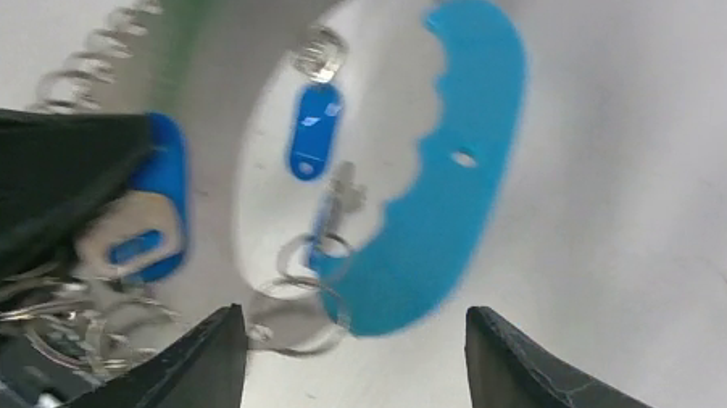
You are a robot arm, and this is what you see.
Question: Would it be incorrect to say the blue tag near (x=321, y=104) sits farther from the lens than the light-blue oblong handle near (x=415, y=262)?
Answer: no

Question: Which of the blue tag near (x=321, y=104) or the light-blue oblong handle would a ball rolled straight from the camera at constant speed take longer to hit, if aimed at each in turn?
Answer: the blue tag

